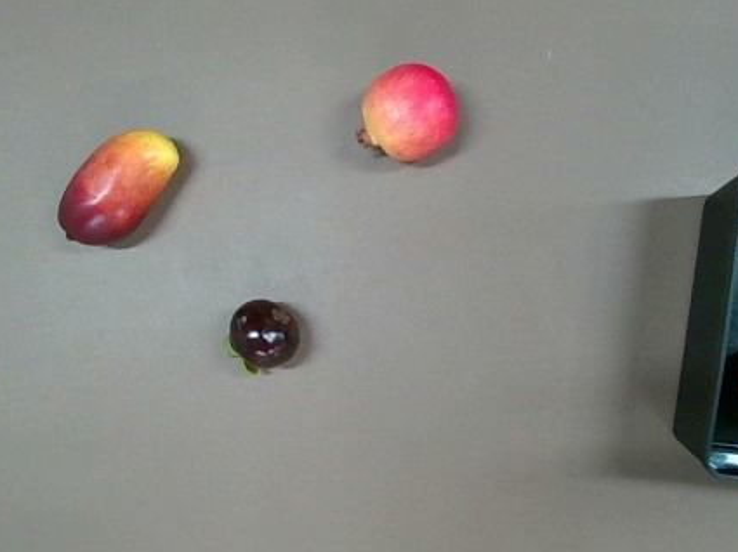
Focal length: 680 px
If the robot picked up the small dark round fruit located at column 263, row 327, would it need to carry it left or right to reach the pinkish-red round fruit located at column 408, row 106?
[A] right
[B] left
[A] right

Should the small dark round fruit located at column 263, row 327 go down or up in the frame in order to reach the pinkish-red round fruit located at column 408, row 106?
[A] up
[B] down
[A] up

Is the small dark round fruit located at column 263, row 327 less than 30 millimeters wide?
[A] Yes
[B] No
[B] No

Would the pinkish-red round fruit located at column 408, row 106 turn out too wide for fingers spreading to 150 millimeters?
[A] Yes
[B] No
[B] No

